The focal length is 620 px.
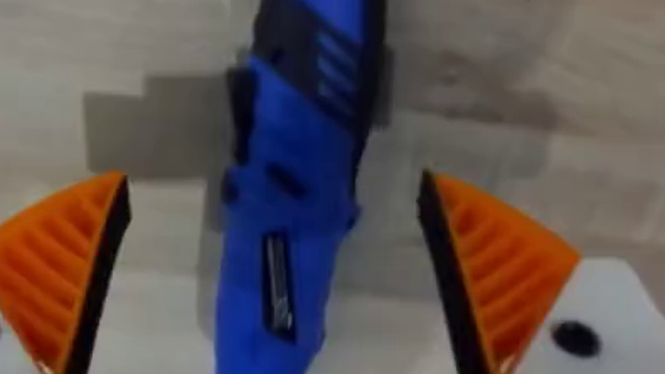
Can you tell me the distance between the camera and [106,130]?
0.25 metres

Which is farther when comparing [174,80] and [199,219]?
[199,219]

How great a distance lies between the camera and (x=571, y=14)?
0.26 metres

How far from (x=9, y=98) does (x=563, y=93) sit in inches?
9.12

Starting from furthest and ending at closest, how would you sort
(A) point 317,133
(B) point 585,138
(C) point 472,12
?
(B) point 585,138 → (C) point 472,12 → (A) point 317,133

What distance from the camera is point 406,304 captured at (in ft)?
1.01

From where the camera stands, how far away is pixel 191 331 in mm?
294

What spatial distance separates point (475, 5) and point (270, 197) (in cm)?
11.4

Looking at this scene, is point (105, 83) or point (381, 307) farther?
point (381, 307)

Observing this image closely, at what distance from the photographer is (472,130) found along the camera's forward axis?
0.28 m

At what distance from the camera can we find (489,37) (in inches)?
10.25

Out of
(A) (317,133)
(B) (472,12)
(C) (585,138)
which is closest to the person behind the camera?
(A) (317,133)

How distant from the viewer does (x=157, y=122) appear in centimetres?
25.0

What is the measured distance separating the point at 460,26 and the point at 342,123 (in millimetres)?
71

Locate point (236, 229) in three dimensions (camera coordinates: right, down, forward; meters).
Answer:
(-0.038, 0.017, 0.239)

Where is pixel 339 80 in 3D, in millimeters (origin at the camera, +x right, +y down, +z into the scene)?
(2, -38, 218)

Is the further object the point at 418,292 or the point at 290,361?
the point at 418,292

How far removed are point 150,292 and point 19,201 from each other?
0.235 feet

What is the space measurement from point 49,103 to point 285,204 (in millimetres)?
105

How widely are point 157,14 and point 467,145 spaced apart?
143 millimetres

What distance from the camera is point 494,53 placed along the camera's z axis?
0.864ft

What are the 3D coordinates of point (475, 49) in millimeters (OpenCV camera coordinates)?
(58, -57, 261)

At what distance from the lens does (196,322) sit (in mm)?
292
